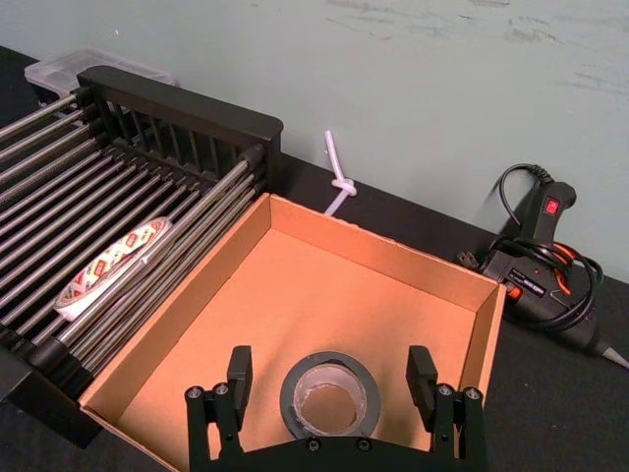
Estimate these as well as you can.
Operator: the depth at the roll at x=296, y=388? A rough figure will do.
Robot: 23 cm.
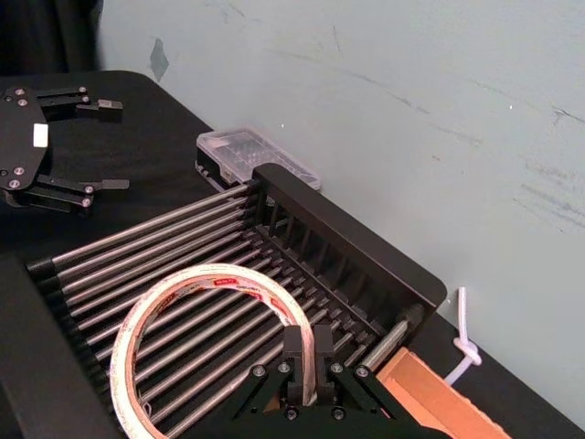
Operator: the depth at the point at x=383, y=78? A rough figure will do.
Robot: 36 cm.
